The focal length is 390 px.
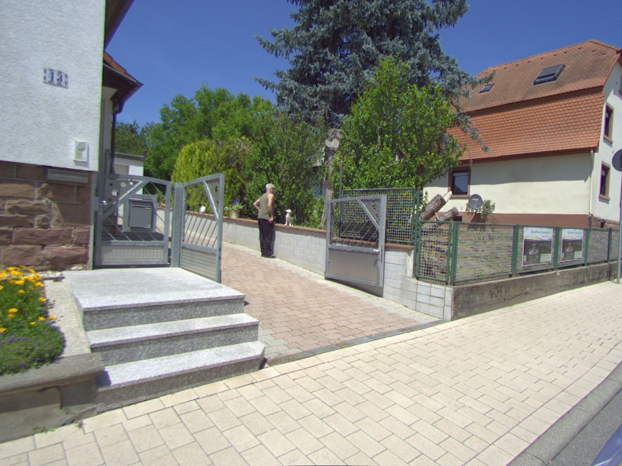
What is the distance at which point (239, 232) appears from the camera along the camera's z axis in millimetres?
10190

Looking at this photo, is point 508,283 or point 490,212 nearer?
point 508,283

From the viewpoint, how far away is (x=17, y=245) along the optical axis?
14.3 ft

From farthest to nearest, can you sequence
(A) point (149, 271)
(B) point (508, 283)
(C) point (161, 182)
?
(B) point (508, 283)
(C) point (161, 182)
(A) point (149, 271)

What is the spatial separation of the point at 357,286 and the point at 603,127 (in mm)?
17719

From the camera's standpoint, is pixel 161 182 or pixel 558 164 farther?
pixel 558 164

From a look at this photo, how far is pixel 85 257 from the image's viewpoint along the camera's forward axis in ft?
15.7

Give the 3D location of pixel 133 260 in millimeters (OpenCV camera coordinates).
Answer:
(-2317, 342, 5159)

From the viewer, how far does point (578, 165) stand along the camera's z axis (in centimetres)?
1730

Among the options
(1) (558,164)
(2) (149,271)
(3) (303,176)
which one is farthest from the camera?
(1) (558,164)

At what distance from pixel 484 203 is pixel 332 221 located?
16062mm

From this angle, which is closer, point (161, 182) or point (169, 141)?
point (161, 182)

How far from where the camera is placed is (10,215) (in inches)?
169

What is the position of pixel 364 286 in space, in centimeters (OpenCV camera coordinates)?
(93, 89, 668)

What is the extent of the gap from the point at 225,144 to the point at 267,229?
4.14 meters

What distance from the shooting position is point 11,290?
3045 millimetres

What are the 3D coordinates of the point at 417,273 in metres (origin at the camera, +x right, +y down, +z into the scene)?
(1.66, 0.61, 5.93)

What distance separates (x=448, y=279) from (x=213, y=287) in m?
3.57

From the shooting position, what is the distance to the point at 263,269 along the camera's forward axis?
742 centimetres

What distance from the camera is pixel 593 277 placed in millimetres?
9072

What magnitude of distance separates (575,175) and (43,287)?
20417 millimetres

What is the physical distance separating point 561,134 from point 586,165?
5.89 ft

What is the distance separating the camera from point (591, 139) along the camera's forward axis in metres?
16.6
